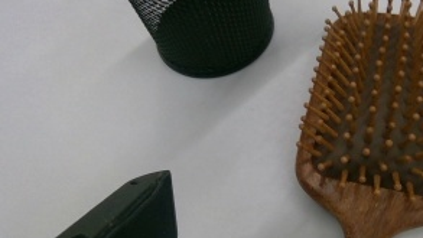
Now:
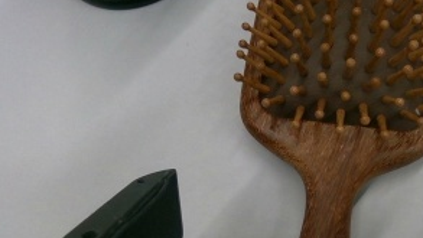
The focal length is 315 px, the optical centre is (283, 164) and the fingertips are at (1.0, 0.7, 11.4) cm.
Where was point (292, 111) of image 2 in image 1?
[338, 174]
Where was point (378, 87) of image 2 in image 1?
[409, 161]
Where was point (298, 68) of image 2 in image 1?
[345, 141]
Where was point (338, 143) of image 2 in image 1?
[374, 202]
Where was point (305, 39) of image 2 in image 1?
[353, 120]
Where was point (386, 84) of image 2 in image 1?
[414, 159]
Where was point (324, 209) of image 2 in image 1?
out of view
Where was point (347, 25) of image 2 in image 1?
[386, 112]
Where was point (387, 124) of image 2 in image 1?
[414, 190]
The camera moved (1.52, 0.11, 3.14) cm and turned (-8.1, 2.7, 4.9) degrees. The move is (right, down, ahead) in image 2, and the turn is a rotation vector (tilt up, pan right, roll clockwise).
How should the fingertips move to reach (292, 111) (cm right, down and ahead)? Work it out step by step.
Same point in image 1: (338, 174)
Lens distortion: small
With the camera's turn undone = (338, 174) rotated by (8.1, -2.7, -4.9) degrees = (322, 125)
Parallax in x = 322 - 292 = 30 px
Pixels from centre = 322 - 283 = 39 px
Depth = (focal length * move right - pixels from centre * move ahead) / parallax = (315 * 1.52 - 39 * 3.14) / 30 = (478.8 - 122.46) / 30 = 356.34 / 30 = 11.9 cm
Right of the camera = (x - centre x) * depth / focal length = (292 - 283) * 11.9 / 315 = 0.3 cm
Down from the camera = (y - centre y) * depth / focal length = (111 - 164) * 11.9 / 315 = -2.0 cm
From the fingertips = (right, down, depth) - fingertips = (0.3, -2.0, 11.9) - (1.0, 0.7, 11.4) = (-0.7, -2.7, 0.5) cm
Between the fingers? no
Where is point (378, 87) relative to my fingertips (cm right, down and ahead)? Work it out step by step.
Same point in image 1: (409, 161)
Lens distortion: small
With the camera's turn undone = (409, 161) rotated by (8.1, -2.7, -4.9) degrees = (391, 106)
Parallax in y = 106 - 87 = 19 px
Pixels from centre = 106 - 164 = -58 px
Depth = (focal length * move down - pixels from centre * move ahead) / parallax = (315 * 0.11 - (-58) * 3.14) / 19 = (34.65 - (-182.12)) / 19 = 216.77 / 19 = 11.4 cm
Right of the camera = (x - centre x) * depth / focal length = (378 - 283) * 11.4 / 315 = 3.4 cm
Down from the camera = (y - centre y) * depth / focal length = (87 - 164) * 11.4 / 315 = -2.8 cm
From the fingertips = (right, down, depth) - fingertips = (3.4, -2.8, 11.4) - (1.0, 0.7, 11.4) = (2.4, -3.5, 0.0) cm
Between the fingers? no
